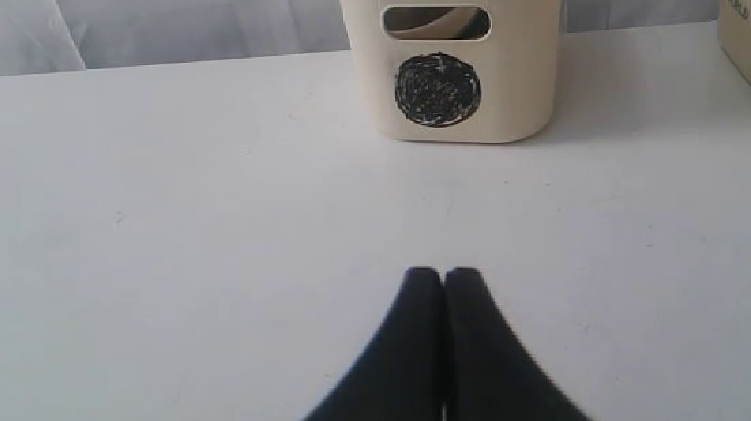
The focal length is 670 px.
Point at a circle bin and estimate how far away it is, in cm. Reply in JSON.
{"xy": [483, 89], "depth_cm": 49.3}
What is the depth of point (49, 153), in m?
0.585
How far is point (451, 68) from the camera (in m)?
0.487
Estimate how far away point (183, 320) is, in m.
0.386
